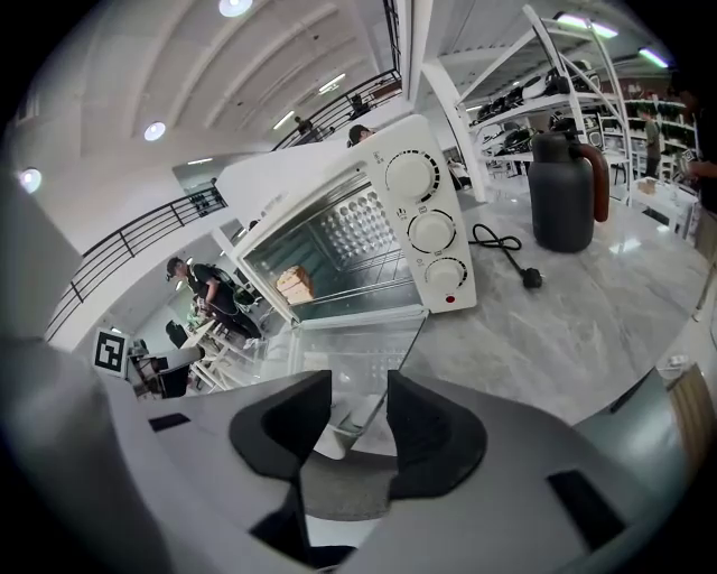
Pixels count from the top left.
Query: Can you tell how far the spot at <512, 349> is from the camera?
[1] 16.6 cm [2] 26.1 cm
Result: [1]
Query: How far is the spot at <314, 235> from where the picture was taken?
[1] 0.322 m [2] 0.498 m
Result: [2]
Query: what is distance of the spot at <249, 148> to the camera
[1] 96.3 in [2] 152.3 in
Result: [2]
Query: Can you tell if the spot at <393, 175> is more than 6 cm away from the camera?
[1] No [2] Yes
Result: [2]
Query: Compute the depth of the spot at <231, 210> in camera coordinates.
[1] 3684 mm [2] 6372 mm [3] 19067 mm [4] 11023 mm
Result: [1]
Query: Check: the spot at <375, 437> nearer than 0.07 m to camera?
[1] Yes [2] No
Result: [2]
